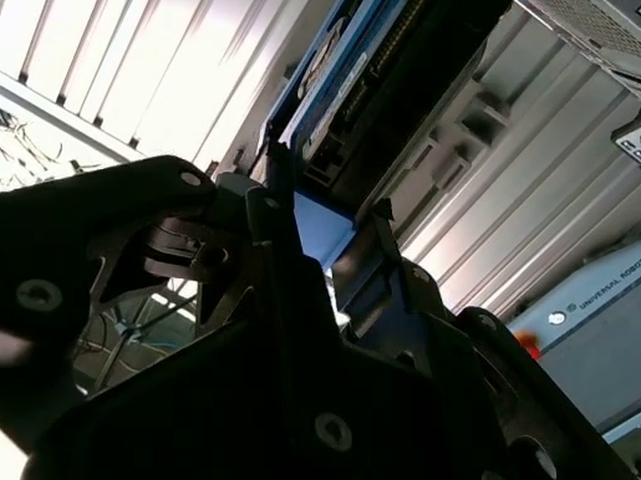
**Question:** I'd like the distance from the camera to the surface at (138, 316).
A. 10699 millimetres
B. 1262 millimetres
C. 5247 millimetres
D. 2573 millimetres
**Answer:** B

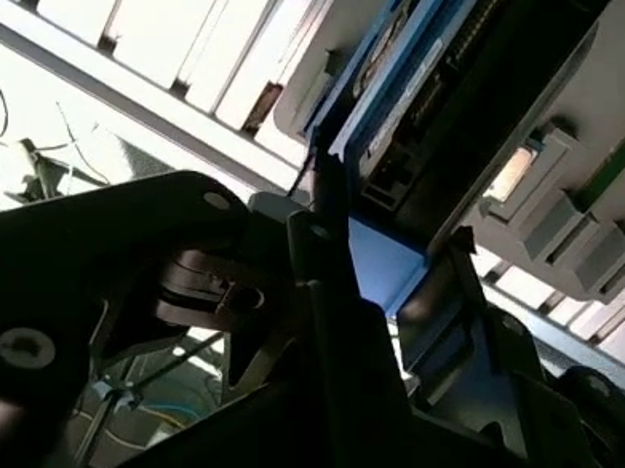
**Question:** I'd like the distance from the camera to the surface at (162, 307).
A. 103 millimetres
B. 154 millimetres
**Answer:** A

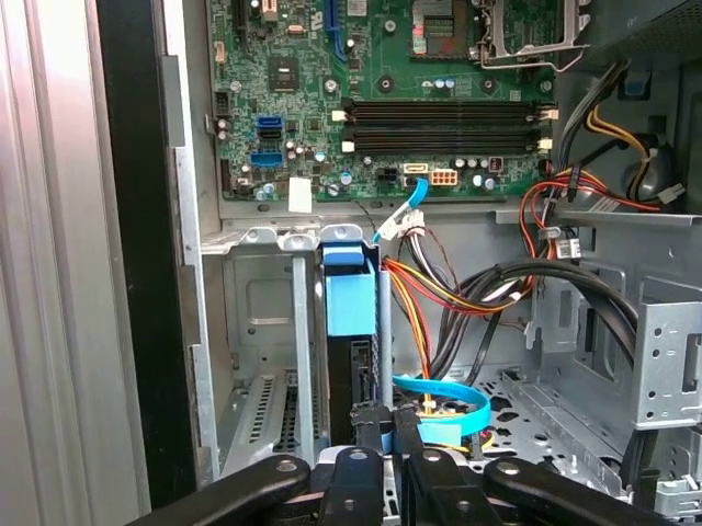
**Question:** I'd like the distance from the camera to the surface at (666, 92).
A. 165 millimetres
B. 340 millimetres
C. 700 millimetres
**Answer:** B

